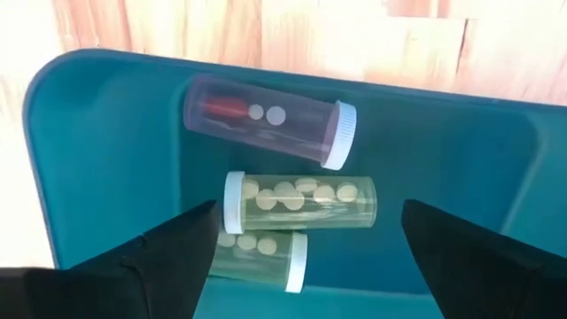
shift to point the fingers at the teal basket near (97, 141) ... left by 2.5in / up by 1.3in
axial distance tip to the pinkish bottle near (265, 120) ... 0.6in
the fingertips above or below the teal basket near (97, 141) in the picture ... below
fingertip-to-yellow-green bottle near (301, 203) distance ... 0.5in
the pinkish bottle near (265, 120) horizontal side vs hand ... left
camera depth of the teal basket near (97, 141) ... 3.2in
